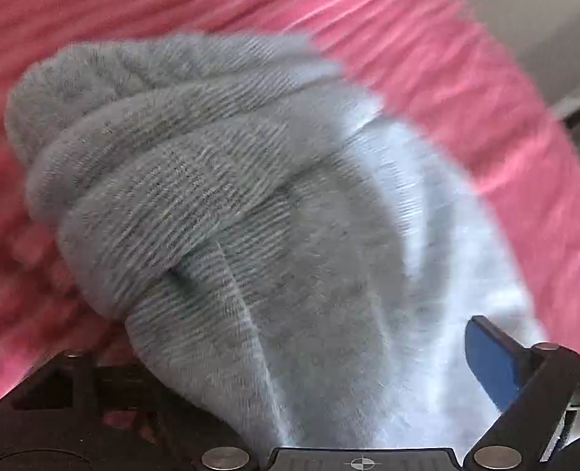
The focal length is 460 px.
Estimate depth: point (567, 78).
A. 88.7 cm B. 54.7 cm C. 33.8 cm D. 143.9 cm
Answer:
D
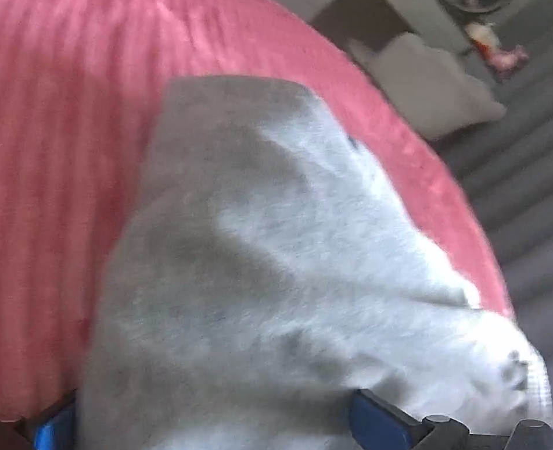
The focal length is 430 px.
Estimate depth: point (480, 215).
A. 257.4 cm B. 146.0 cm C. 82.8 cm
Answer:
B
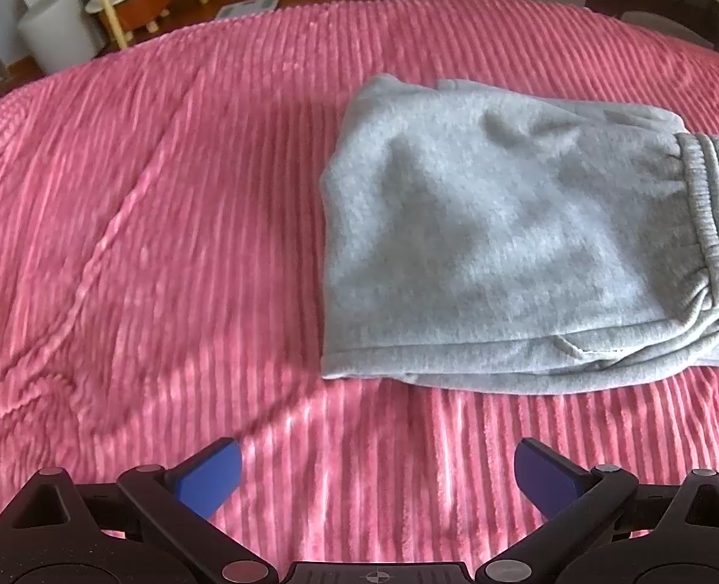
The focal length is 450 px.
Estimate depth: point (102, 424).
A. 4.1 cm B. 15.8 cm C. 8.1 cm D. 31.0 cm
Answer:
D
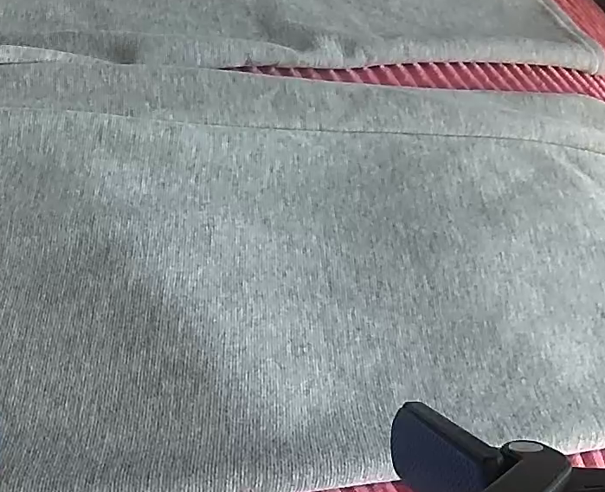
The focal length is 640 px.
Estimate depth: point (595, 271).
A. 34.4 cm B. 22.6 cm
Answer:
A
